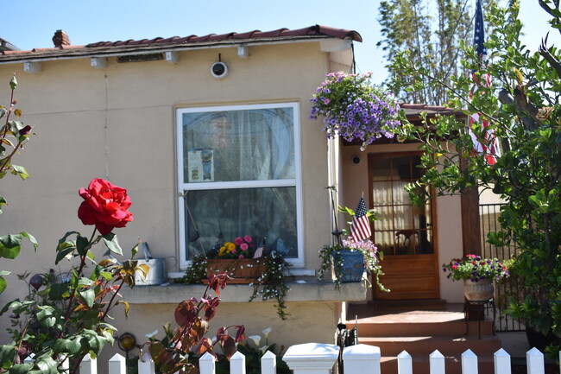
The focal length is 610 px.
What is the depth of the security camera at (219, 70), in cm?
602.0
